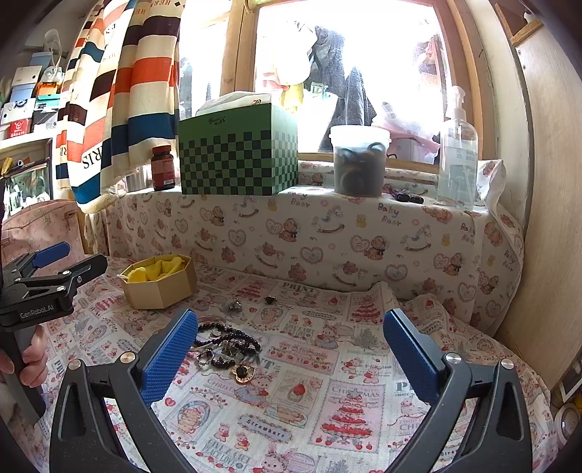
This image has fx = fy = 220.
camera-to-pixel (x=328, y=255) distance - 13 inches
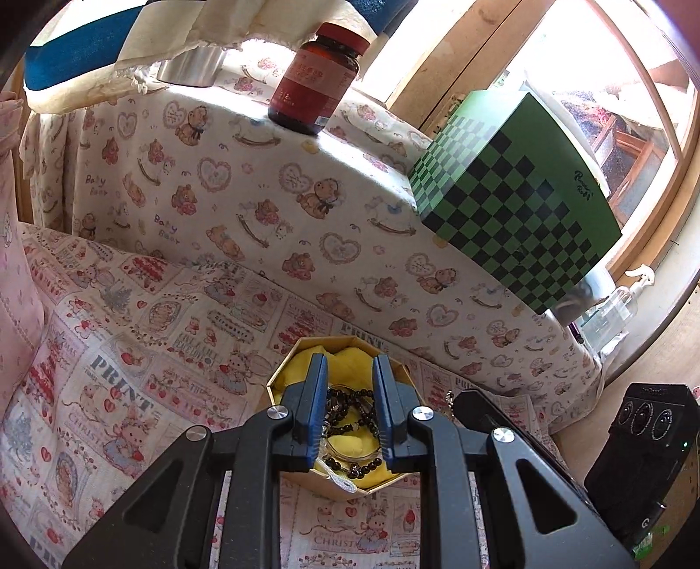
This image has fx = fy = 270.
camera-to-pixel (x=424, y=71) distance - 10 inches
